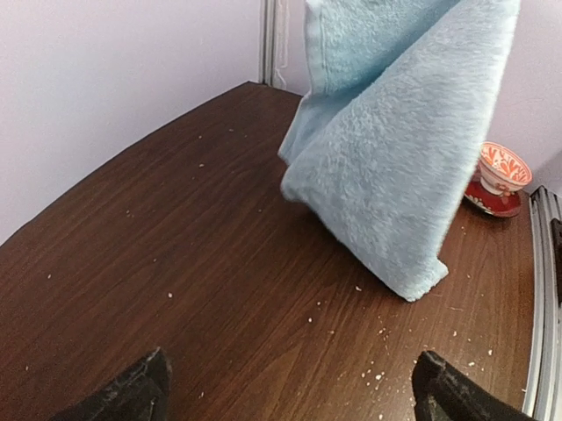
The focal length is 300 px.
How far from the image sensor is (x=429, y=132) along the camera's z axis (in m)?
0.215

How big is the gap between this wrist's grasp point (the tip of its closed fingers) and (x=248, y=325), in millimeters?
200

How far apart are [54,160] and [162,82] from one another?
241mm

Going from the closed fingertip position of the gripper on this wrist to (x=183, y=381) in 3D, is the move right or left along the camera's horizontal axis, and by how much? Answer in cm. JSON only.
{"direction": "left", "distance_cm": 9.9}

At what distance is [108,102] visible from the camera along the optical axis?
0.399 m

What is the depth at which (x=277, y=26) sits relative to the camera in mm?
615

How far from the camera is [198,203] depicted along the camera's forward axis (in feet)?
1.283

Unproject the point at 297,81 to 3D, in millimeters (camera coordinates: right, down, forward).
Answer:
(22, -355, 702)

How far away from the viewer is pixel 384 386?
24.3 centimetres

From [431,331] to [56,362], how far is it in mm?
410

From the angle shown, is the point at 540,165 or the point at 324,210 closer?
the point at 324,210

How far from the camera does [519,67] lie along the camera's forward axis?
391mm

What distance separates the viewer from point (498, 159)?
0.458 metres

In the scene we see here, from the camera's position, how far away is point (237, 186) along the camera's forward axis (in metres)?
0.417

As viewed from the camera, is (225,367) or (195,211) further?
(195,211)

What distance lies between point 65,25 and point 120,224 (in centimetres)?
30.2

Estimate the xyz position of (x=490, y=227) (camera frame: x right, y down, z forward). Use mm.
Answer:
(322, 13, 396)

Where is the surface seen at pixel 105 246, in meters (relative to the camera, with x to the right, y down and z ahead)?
(-0.235, 0.035, 0.329)

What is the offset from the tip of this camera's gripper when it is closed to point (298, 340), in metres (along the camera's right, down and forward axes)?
(0.008, 0.066, 0.181)

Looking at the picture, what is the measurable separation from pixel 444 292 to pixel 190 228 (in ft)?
1.069

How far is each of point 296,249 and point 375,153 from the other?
0.152m

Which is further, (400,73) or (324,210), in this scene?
(324,210)

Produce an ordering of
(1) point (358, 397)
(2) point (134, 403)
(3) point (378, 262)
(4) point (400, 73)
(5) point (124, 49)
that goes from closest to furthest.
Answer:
1. (2) point (134, 403)
2. (4) point (400, 73)
3. (1) point (358, 397)
4. (3) point (378, 262)
5. (5) point (124, 49)

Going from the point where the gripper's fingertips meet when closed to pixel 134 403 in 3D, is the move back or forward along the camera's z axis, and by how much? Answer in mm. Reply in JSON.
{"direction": "back", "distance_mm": 25}

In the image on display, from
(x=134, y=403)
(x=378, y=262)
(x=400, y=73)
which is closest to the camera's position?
(x=134, y=403)

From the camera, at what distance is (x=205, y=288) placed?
0.306 metres

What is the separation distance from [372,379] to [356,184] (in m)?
0.190
